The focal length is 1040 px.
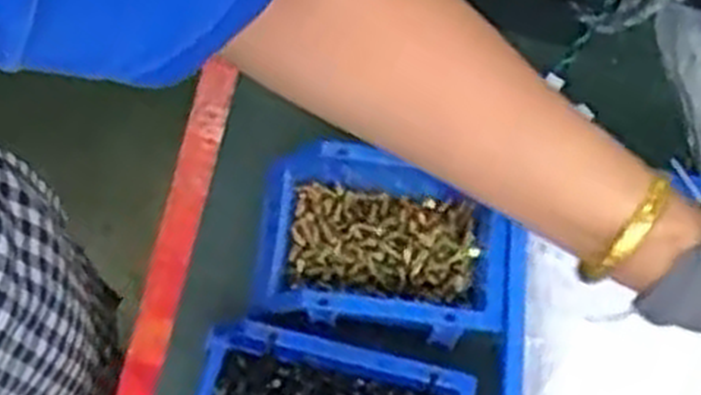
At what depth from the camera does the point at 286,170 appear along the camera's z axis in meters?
0.670

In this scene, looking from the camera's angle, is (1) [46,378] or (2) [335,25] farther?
(1) [46,378]

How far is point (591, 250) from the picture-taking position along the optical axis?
46.5cm

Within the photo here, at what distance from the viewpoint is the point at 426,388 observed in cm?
60.7

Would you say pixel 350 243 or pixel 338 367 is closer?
pixel 338 367

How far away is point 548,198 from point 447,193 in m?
0.219

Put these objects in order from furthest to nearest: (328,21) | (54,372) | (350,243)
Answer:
(350,243) > (54,372) > (328,21)

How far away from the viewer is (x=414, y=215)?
676mm

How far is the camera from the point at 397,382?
611 mm

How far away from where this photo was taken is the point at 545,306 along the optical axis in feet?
2.111

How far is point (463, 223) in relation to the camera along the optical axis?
2.231 feet

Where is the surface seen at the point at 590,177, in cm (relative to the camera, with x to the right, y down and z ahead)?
(10.3, -0.9, 45.3)

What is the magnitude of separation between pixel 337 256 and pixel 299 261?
2.7 cm

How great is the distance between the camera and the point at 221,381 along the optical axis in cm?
62.8

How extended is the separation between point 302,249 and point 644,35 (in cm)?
29.4

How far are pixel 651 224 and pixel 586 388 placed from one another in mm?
212

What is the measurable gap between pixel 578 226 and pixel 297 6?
15.6 centimetres

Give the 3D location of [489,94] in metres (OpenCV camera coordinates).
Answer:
(0.059, -0.044, 0.450)

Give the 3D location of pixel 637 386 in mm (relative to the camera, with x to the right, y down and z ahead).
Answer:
(172, 114, 641)

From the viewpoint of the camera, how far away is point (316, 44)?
0.438 m

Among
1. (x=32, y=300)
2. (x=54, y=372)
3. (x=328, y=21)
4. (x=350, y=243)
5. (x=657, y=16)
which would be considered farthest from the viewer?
(x=657, y=16)

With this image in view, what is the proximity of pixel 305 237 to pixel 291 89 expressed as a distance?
223mm

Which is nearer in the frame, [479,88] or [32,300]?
[479,88]
